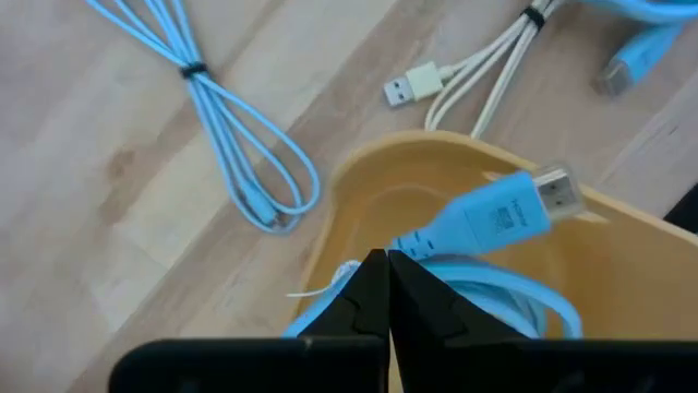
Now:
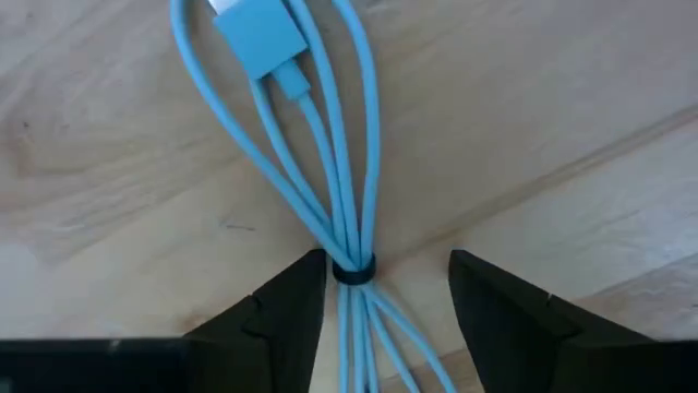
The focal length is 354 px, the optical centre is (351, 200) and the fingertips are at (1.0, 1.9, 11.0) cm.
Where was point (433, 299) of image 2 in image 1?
[259, 90]
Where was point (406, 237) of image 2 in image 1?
[223, 52]
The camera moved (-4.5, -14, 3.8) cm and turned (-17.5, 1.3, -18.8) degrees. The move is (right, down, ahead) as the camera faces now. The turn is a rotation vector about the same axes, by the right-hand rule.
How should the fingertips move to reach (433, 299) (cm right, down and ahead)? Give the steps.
In image 1: (259, 90)
Lens distortion: small
Without the rotation = (259, 90) rotated by (17.5, -1.3, 18.8) degrees = (301, -77)
Parallax in y = -77 - 299 = -376 px
Pixels from centre = -77 - 200 = -277 px
Depth = (focal length · move down - pixels from centre · move ahead) / parallax = (354 · (-14) - (-277) · 3.8) / (-376) = (-4956 - (-1052.6)) / (-376) = -3903.4 / (-376) = 10.4 cm
Right of the camera = (x - centre x) · depth / focal length = (433 - 351) · 10.4 / 354 = 2.4 cm
Down from the camera = (y - centre y) · depth / focal length = (299 - 200) · 10.4 / 354 = 2.9 cm
From the fingertips = (right, down, depth) - fingertips = (2.4, 2.9, 10.4) - (1.0, 1.9, 11.0) = (1.4, 1.0, -0.6) cm
Between the fingers? yes
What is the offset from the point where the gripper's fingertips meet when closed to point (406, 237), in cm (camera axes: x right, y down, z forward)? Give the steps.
In image 1: (223, 52)
Lens distortion: small
Without the rotation = (223, 52) rotated by (17.5, -1.3, 18.8) degrees = (272, -147)
Parallax in y = -147 - 237 = -384 px
Pixels from centre = -147 - 200 = -347 px
Depth = (focal length · move down - pixels from centre · move ahead) / parallax = (354 · (-14) - (-347) · 3.8) / (-384) = (-4956 - (-1318.6)) / (-384) = -3637.4 / (-384) = 9.5 cm
Right of the camera = (x - centre x) · depth / focal length = (406 - 351) · 9.5 / 354 = 1.5 cm
Down from the camera = (y - centre y) · depth / focal length = (237 - 200) · 9.5 / 354 = 1.0 cm
From the fingertips = (right, down, depth) - fingertips = (1.5, 1.0, 9.5) - (1.0, 1.9, 11.0) = (0.5, -0.9, -1.5) cm
Between the fingers? maybe
